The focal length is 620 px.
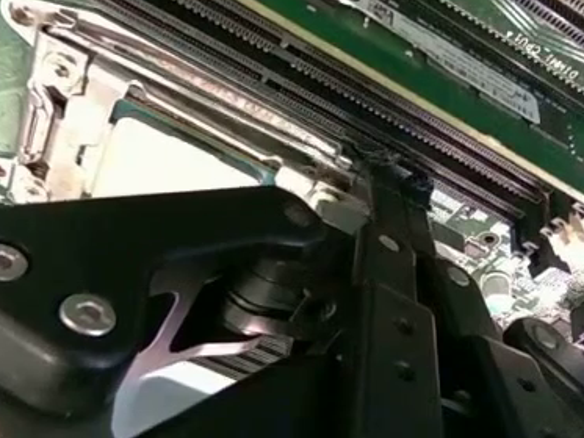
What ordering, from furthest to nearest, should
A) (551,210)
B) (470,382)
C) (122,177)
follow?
(122,177), (551,210), (470,382)

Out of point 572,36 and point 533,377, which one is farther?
point 572,36

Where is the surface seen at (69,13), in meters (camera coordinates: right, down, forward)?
(-0.048, -0.045, 0.140)

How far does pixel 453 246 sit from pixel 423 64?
6.7 centimetres

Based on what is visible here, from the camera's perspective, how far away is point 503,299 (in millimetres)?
169

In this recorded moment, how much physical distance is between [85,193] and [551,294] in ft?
0.440

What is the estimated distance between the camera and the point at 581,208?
0.432 feet

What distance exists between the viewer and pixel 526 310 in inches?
7.13

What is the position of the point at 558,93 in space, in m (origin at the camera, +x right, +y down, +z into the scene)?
(0.054, -0.026, 0.123)

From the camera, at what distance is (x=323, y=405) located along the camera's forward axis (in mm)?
79

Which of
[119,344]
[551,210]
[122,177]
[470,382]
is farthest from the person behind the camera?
[122,177]

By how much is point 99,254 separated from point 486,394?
0.187 feet

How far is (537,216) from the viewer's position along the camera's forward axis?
14.5cm

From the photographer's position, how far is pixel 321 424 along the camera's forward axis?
7.6 cm

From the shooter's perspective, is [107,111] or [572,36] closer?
[572,36]

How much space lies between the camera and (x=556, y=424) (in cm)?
8.1

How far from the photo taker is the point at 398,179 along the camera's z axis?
14.7 centimetres

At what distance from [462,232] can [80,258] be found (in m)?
0.111

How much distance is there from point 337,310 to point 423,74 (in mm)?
42

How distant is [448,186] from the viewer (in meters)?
0.148

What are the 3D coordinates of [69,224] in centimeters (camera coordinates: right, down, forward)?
(-3.0, 0.1, 8.6)

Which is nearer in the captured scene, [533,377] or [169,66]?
[533,377]

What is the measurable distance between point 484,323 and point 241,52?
0.248ft
